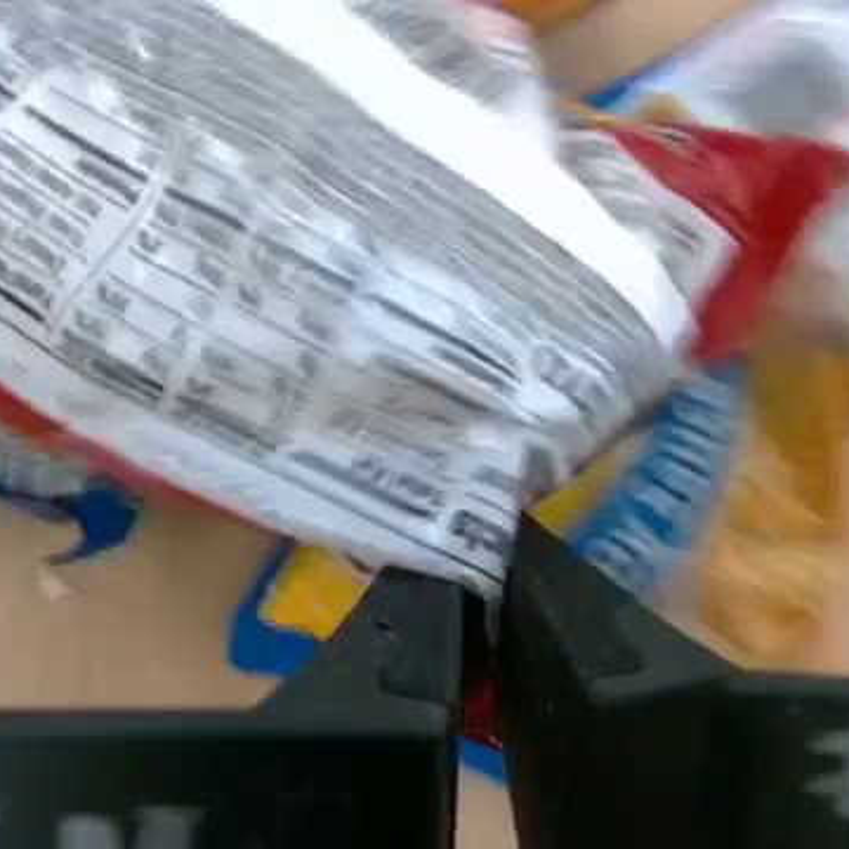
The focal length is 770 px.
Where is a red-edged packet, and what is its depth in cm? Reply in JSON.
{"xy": [722, 192], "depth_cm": 12.2}
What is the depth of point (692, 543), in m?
0.151
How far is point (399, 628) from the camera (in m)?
0.071
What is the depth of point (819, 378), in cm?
15.4
